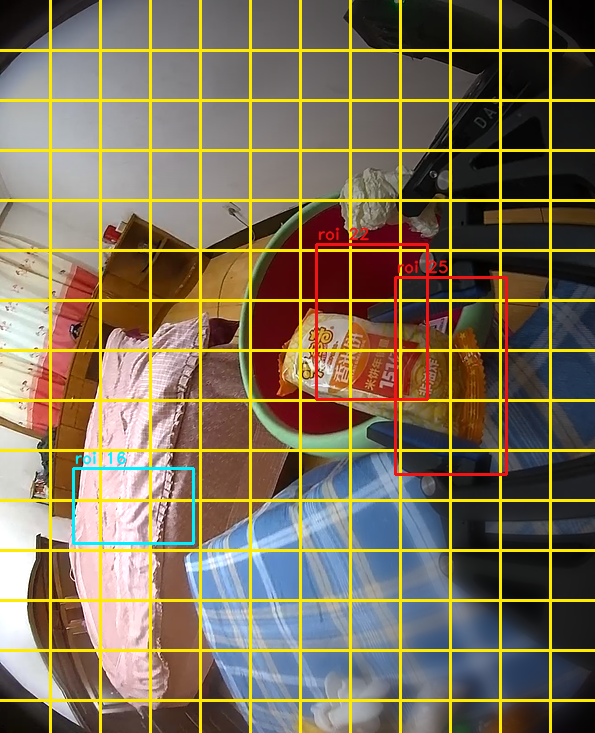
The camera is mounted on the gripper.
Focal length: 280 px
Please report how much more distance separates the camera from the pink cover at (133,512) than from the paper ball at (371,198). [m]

About 0.43 m further away.

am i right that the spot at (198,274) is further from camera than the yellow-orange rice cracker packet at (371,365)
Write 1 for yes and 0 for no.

1

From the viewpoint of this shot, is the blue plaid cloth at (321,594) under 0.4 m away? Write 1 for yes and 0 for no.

1

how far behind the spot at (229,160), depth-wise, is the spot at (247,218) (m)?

About 0.47 m further away.

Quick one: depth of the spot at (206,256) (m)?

Roughly 2.14 m.

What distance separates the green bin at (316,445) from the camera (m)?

I'd say 0.18 m.

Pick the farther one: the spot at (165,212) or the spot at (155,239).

The spot at (155,239) is farther.

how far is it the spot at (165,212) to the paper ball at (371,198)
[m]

Close to 1.99 m.

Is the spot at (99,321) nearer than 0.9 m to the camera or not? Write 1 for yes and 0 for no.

0

